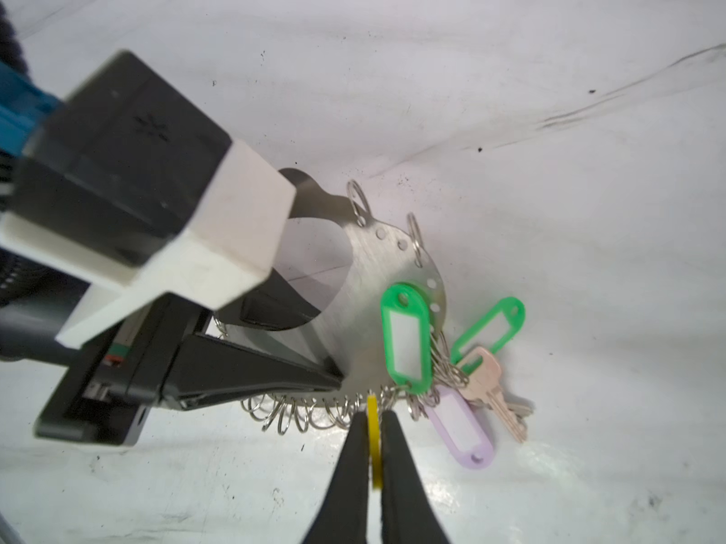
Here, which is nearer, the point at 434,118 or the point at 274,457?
the point at 434,118

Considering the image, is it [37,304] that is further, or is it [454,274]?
[454,274]

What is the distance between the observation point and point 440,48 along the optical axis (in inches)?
7.38

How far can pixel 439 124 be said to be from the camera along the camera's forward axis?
0.609ft

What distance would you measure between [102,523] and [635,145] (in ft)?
1.477

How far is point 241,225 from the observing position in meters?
0.069

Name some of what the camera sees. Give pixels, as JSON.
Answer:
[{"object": "keyring", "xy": [367, 282]}]

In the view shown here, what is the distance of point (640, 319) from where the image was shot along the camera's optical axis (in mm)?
147

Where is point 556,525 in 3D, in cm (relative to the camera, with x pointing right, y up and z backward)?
(9.8, -11.9, -15.6)

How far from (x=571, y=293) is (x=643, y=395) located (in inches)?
2.11

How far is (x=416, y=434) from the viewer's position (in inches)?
7.17

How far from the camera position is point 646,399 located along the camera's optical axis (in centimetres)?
14.5

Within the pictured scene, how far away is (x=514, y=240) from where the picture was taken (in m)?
0.168

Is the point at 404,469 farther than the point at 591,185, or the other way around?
the point at 591,185

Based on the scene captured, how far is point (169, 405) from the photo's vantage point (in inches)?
5.17

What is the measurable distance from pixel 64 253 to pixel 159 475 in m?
0.253

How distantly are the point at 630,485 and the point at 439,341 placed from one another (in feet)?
0.390

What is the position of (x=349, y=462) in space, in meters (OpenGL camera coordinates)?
(-0.003, -0.042, -0.074)
